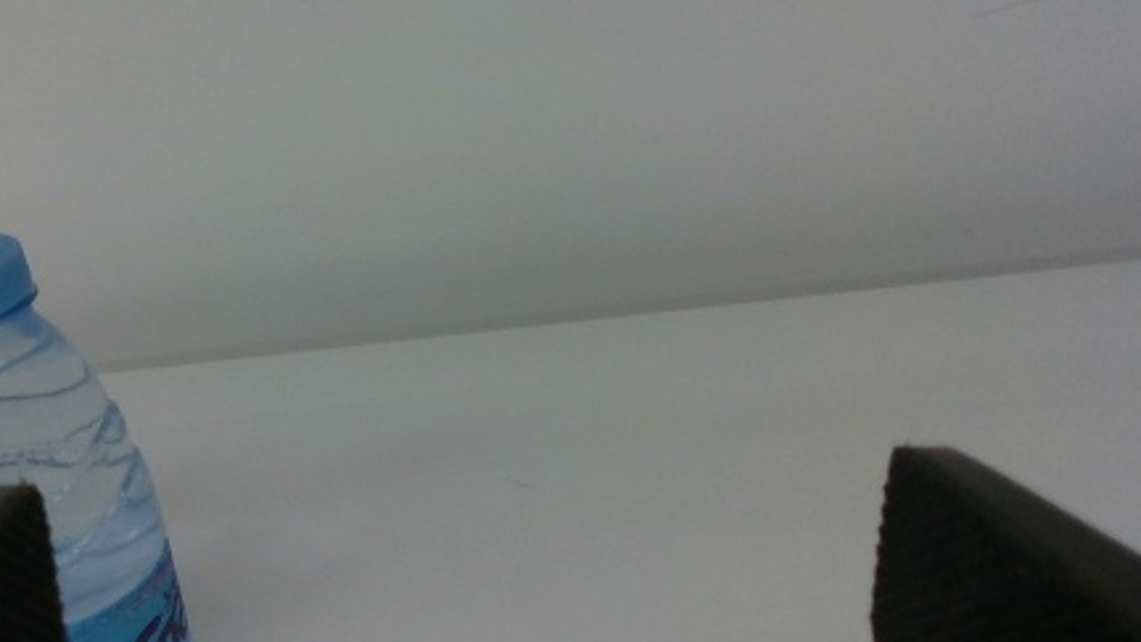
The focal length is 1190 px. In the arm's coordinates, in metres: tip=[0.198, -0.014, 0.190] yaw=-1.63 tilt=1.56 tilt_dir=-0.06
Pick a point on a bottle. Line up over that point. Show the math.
Bottle: at (17, 421)
Where the gripper would land: below the image
Error right in the image ≈ -0.123 m
Error up in the image ≈ 0.188 m
Image right, in the arm's axes = (cos(yaw), sin(yaw)) = (cos(-1.63), sin(-1.63)) = (-0.059, -0.998)
Image up, in the arm's axes = (-sin(yaw), cos(yaw)) = (0.998, -0.059)
Move = error right × image right + error up × image up = -0.123 × (-0.059, -0.998) + 0.188 × (0.998, -0.059) = (0.195, 0.112) m
New position = tip + move = (0.198, -0.014) + (0.195, 0.112) = (0.393, 0.098) m
Length of the move = √(0.195² + 0.112²) = 0.225 m
Lined up before the move (within 0.02 m)? 0.225 ≥ 0.02, so no
